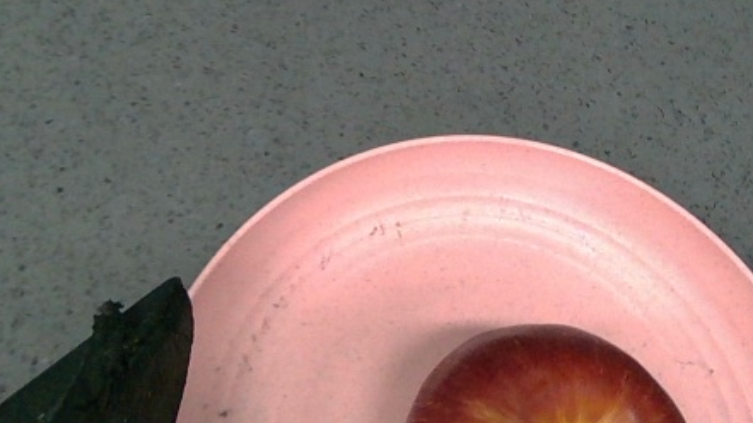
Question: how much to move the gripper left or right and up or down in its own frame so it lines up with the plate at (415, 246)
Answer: left: 1 centimeter; down: 9 centimeters

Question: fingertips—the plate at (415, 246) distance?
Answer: 16 centimeters

